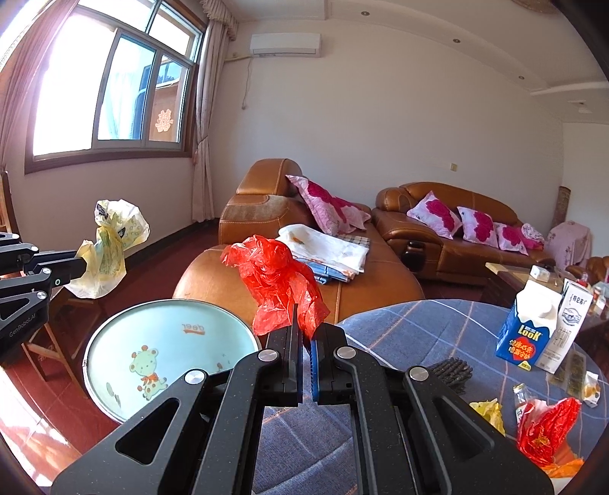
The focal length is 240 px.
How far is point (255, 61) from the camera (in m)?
2.093
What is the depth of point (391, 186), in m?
2.442
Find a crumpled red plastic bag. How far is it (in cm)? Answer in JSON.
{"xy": [277, 281], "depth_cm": 12.1}
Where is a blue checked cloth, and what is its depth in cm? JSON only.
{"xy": [419, 328], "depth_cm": 28.0}
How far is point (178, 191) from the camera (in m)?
2.098
